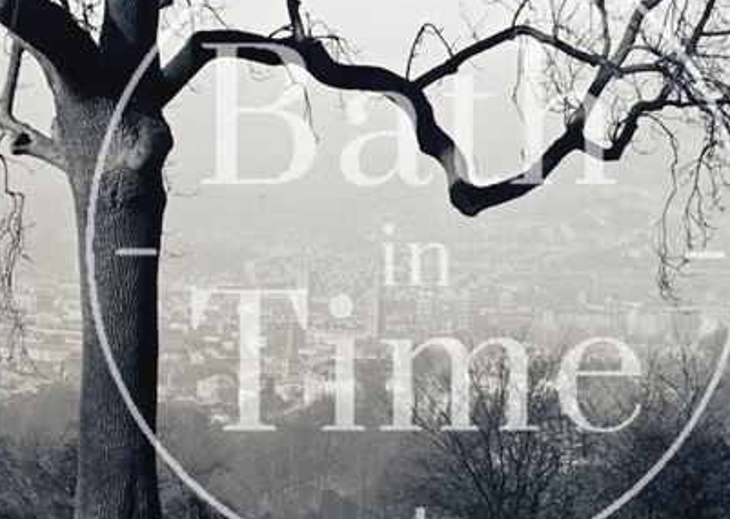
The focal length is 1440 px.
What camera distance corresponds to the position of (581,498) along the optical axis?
29075 mm

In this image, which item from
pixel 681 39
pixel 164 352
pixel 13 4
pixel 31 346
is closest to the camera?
pixel 13 4

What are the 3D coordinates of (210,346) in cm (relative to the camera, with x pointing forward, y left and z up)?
(2141, 228, -129)

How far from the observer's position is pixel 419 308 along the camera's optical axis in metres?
27.3

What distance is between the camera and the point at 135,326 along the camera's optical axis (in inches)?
381

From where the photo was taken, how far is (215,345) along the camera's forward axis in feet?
69.5

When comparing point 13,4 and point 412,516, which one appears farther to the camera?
point 412,516

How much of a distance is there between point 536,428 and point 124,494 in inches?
794

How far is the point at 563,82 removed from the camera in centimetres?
1110

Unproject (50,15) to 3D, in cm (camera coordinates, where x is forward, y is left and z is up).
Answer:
(916, 197, 153)

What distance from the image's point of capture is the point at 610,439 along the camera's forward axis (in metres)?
29.4

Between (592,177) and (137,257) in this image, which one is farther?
(592,177)

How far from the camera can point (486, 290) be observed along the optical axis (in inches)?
1164

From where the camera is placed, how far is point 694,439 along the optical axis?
2793 centimetres

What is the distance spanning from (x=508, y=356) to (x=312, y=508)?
5878mm

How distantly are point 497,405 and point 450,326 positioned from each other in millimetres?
5354

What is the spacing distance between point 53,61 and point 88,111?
1.45 feet

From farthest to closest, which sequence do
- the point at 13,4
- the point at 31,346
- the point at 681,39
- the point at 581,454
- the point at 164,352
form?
the point at 581,454 > the point at 164,352 > the point at 31,346 > the point at 681,39 > the point at 13,4

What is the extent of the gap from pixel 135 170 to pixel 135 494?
84.1 inches

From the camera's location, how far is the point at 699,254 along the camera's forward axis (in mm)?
10059

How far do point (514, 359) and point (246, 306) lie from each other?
57.4 ft

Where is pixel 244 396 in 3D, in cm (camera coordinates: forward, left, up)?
(1992, 165, -188)

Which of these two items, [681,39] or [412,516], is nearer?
[681,39]
